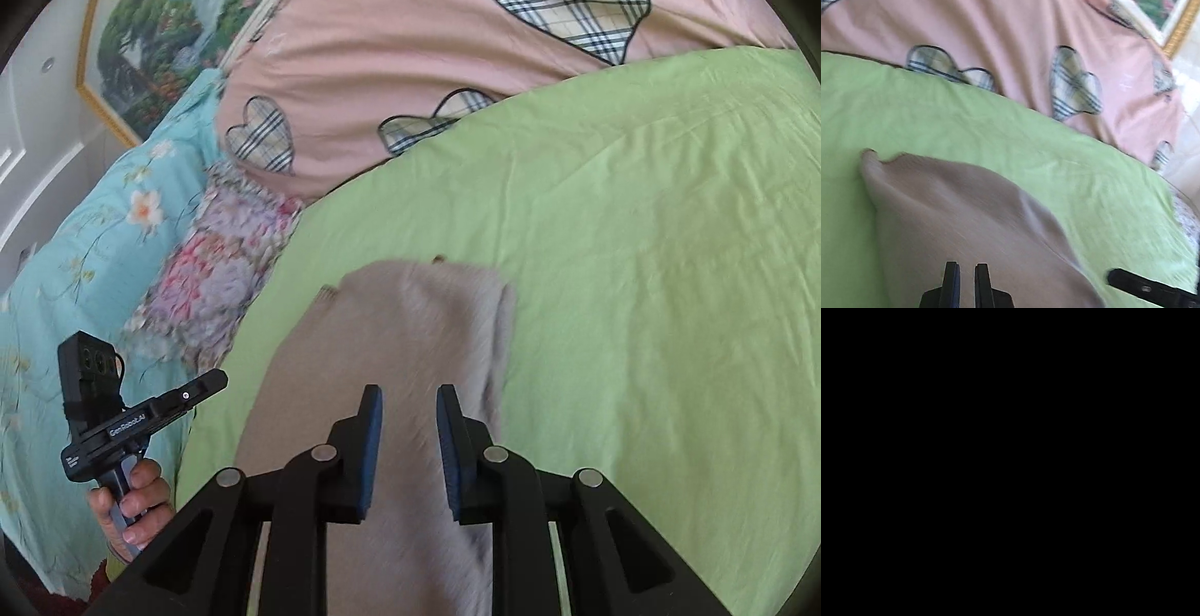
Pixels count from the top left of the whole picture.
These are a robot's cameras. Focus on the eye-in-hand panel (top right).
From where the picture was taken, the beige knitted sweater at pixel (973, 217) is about 229 mm away.
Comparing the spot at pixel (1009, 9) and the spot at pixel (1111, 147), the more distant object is the spot at pixel (1111, 147).
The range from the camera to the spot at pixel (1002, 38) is 484 mm.
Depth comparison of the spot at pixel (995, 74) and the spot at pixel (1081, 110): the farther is the spot at pixel (1081, 110).
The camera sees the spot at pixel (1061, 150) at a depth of 592 mm.
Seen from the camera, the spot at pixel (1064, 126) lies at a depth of 661 mm.
